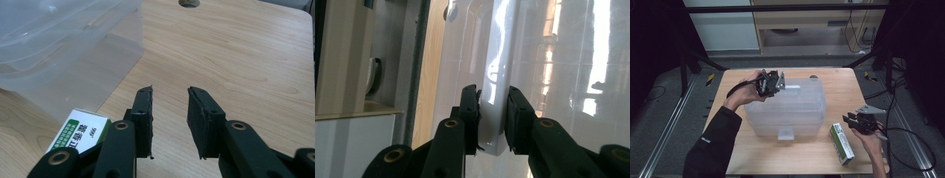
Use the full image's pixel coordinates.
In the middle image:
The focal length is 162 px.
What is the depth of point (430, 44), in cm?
45.2
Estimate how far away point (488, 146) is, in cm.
9.2
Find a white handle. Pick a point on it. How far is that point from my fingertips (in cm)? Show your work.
Where the fingertips would meet: pixel (486, 98), depth ~ 11.4 cm
White handle: pixel (492, 111), depth ~ 9.2 cm
Forward = object depth - fingertip depth = 9.2 - 11.4 = -2.2 cm
Right of the fingertips ~ 0.2 cm
Down from the fingertips ~ 0.6 cm
Straight-line distance = sqrt(forward**2 + right**2 + down**2) = sqrt((-2.2)**2 + 0.2**2 + 0.6**2) = 2.3 cm
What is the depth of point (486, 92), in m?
0.094
